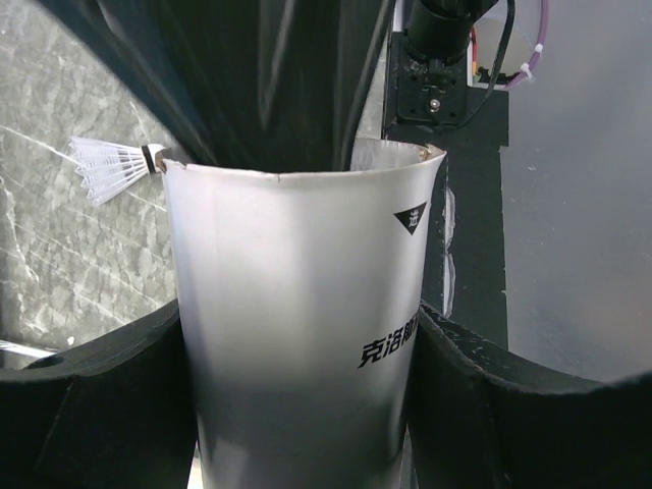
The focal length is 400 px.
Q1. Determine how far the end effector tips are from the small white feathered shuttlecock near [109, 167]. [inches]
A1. Distance is 11.9 in.

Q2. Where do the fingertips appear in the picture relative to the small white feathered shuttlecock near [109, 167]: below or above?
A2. The fingertips appear below the small white feathered shuttlecock near [109, 167] in the picture.

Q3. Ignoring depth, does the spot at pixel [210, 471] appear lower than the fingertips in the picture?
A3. Yes.

